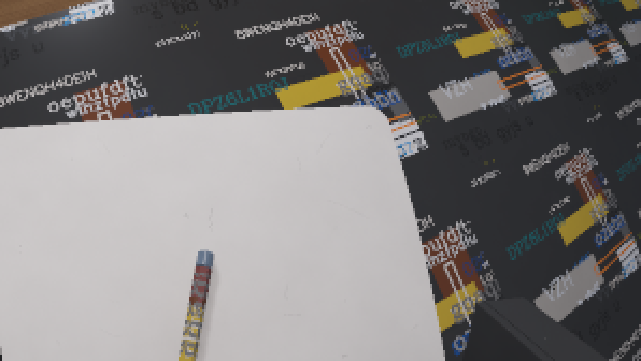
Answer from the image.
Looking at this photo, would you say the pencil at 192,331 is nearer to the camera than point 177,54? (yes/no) Yes.
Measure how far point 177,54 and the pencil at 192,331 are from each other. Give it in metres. Roughly 0.193 m.
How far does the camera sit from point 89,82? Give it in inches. Roughly 12.1 in.
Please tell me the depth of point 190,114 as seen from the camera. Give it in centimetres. Roughly 32.3 cm.
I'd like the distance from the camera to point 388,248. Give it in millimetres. Roughly 333 mm.
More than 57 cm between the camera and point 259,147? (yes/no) No.
